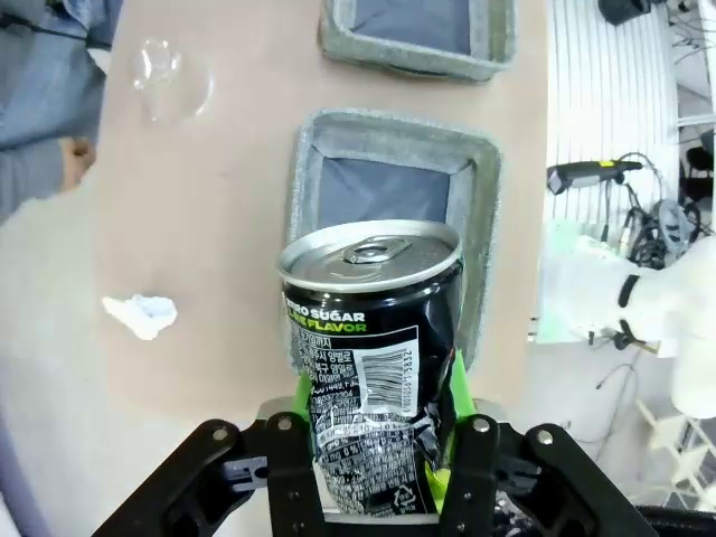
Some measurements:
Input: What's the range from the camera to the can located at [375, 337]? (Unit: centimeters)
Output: 10.2
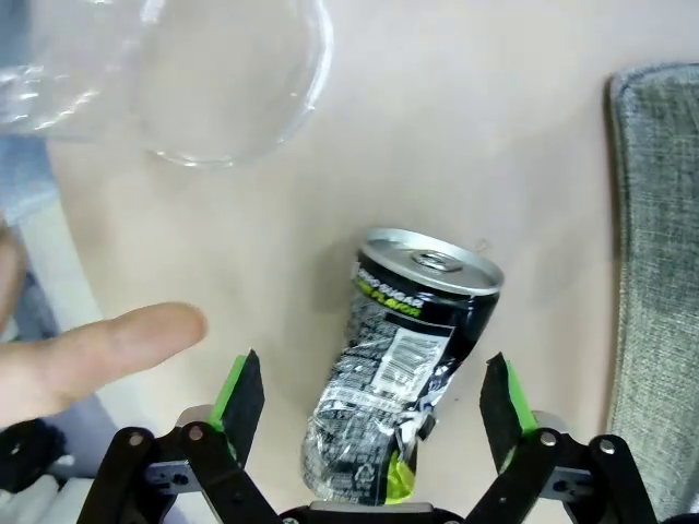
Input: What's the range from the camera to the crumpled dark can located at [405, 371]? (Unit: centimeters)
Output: 12.1
